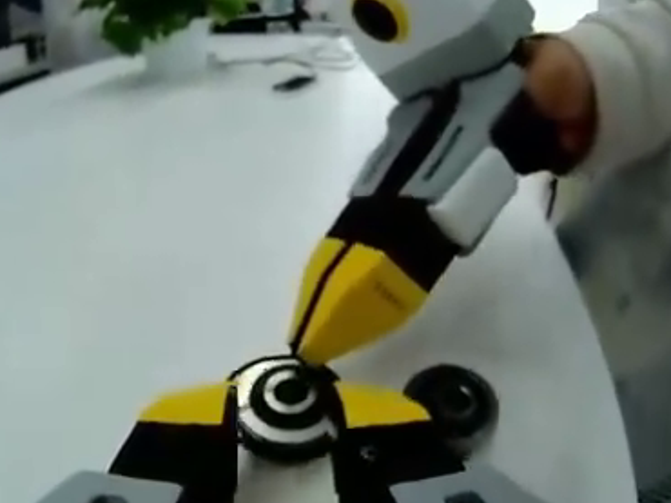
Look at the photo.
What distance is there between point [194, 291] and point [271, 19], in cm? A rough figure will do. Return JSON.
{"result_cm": 200}

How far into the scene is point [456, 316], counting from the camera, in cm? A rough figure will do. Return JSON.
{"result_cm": 21}

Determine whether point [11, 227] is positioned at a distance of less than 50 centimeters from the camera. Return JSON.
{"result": true}

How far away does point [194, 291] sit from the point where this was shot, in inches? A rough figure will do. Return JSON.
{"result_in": 8}

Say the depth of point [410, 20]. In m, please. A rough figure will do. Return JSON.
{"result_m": 0.13}

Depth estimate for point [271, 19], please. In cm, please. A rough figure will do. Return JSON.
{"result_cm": 175}

